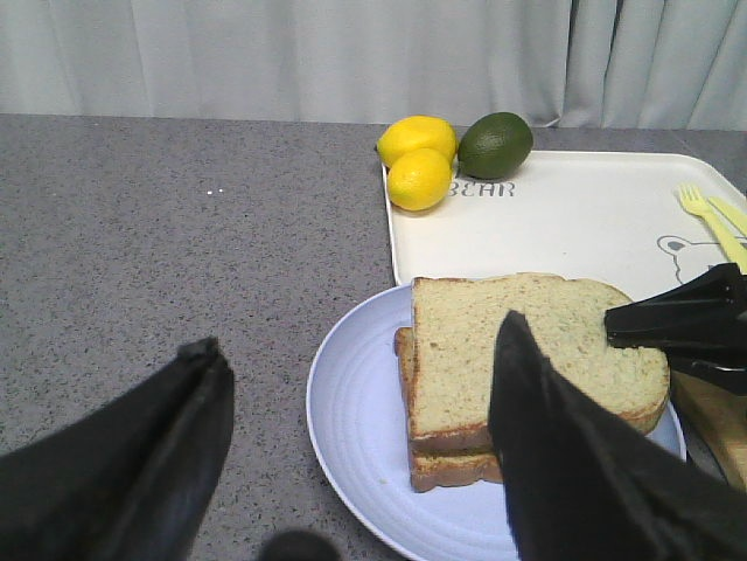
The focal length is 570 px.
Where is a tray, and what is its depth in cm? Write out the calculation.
Location: (595, 215)
Opposite edges: (388, 219), (705, 228)
Size in the image = √((705 − 388)² + (228 − 219)²) = 317 px
Physical size ≈ 31.0 cm
Distance = focal length × physical size ÷ size in the image = 570 × 31.0 ÷ 317 = 55.7 cm
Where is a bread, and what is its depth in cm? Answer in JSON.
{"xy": [458, 312], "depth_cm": 36.3}
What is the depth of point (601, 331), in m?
0.348
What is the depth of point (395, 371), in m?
0.396
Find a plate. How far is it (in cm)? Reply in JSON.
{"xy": [354, 396], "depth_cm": 37.3}
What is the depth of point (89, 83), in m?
0.688
